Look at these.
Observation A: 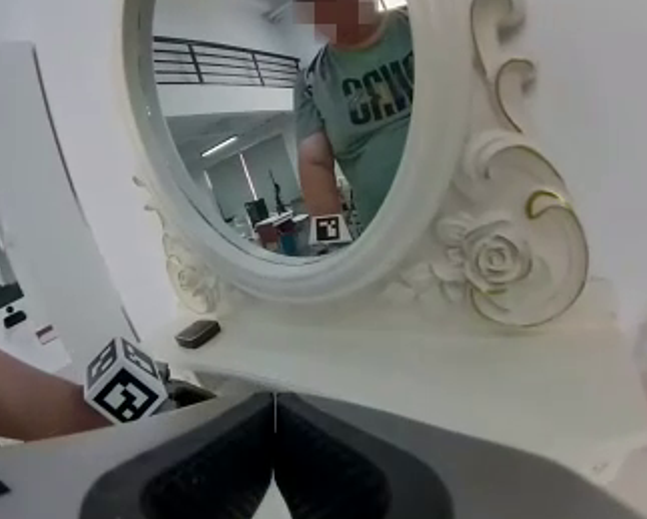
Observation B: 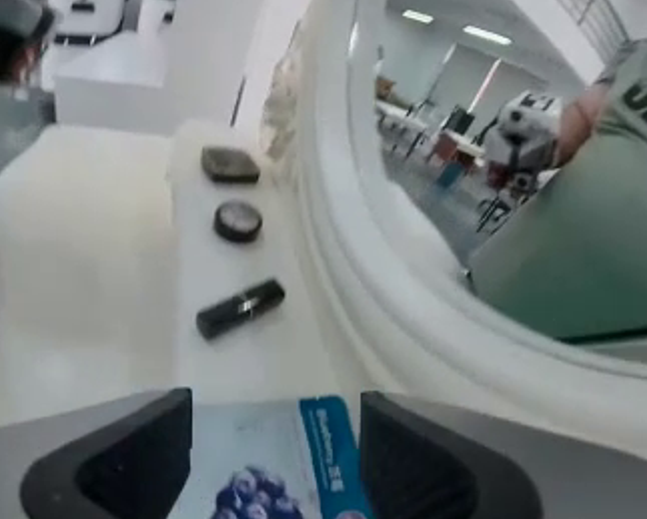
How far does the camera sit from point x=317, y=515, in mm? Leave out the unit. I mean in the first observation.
81

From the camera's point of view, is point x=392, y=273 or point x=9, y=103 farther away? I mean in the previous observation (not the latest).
point x=9, y=103

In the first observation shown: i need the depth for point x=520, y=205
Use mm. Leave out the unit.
254

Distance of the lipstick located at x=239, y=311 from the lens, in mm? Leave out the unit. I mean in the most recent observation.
233

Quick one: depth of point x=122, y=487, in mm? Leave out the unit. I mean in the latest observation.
59

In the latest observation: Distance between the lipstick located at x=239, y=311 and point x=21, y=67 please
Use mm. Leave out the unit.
281

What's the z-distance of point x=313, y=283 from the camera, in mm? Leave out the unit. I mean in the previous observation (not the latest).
391

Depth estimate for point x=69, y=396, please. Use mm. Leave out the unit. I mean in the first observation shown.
249

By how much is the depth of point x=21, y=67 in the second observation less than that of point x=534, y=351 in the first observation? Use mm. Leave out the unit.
134

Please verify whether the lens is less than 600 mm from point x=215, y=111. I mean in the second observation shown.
No

